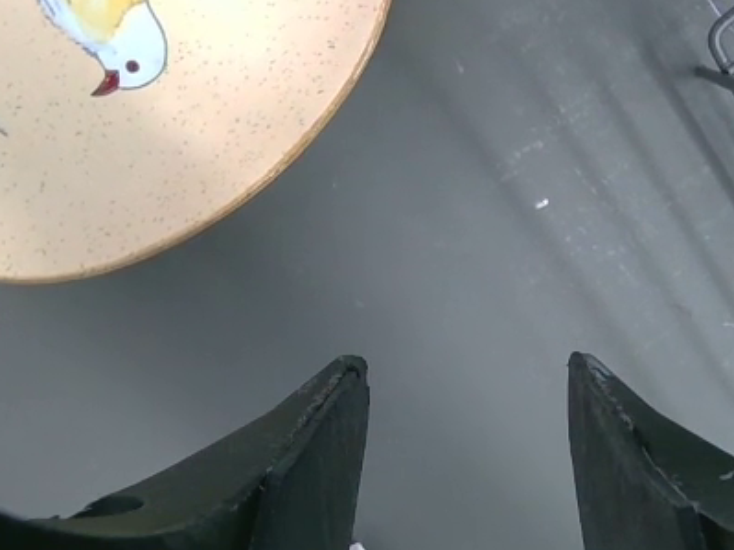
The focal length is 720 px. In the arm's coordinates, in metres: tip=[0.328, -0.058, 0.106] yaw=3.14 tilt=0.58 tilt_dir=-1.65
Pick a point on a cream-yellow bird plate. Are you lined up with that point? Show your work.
Cream-yellow bird plate: at (102, 41)
Spot straight below the gripper: (454, 259)
Gap right in the picture ≈ -0.097 m
Gap up in the picture ≈ 0.069 m
Picture right, in the arm's axes = (cos(yaw), sin(yaw)) = (cos(3.14), sin(3.14)) = (-1.000, 0.002)
Picture up, in the arm's axes = (-sin(yaw), cos(yaw)) = (-0.002, -1.000)
Move = gap right * picture right + gap up * picture up = -0.097 * (-1.000, 0.002) + 0.069 * (-0.002, -1.000) = (0.097, -0.069) m
Target = tip + move = (0.328, -0.058) + (0.097, -0.069) = (0.425, -0.127) m
Distance to move = sqrt(0.097^2 + (-0.069)^2) = 0.119 m
Lined up (within 0.02 m)? 0.119 >= 0.02, so no
